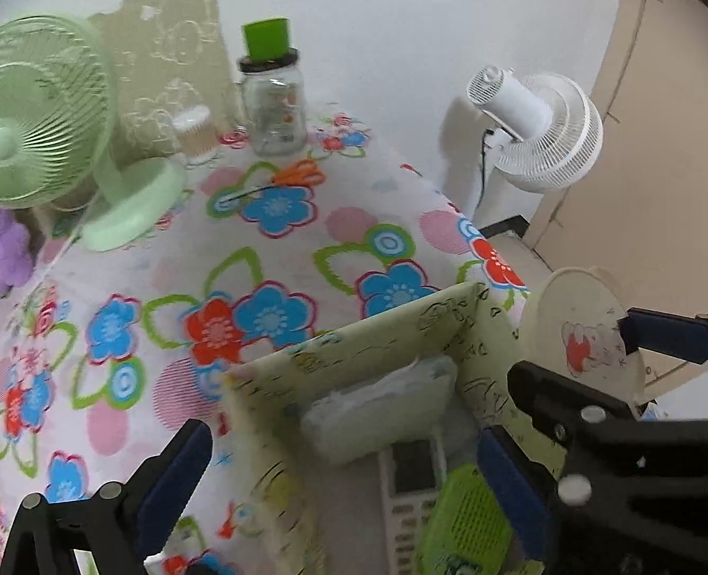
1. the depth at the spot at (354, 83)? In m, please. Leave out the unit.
0.515
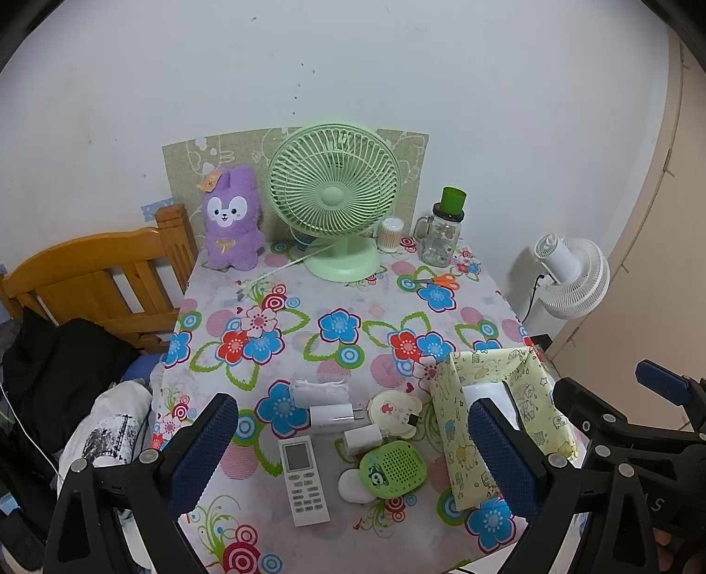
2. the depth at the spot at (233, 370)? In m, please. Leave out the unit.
0.425
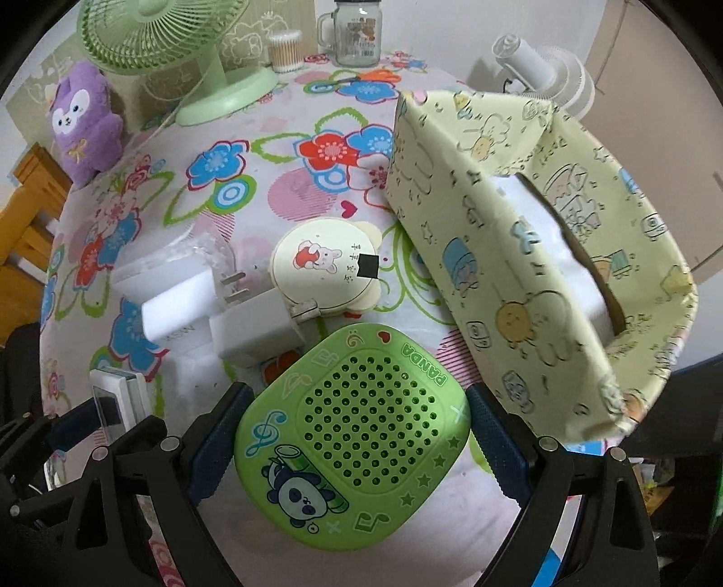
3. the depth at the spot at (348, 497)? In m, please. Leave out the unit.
0.079
